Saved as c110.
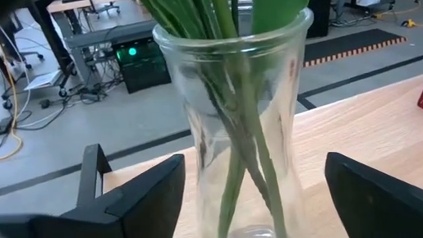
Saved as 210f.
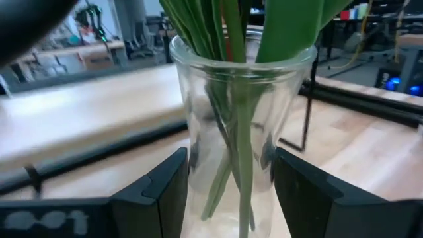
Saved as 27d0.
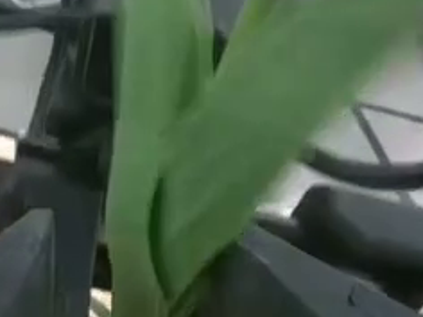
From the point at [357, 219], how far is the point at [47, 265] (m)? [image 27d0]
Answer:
0.11 m
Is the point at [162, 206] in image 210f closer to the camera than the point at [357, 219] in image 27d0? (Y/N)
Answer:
Y
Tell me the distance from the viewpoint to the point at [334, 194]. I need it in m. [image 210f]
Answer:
0.06 m
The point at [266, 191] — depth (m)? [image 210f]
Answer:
0.10 m
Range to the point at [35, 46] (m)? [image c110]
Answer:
3.32 m
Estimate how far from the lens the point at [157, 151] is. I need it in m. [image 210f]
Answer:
0.41 m
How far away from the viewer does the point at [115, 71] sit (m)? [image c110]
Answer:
2.83 m
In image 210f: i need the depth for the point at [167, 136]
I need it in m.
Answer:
0.46 m
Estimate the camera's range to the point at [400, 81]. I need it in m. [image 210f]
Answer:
1.57 m
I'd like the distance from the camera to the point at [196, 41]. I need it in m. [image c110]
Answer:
0.08 m
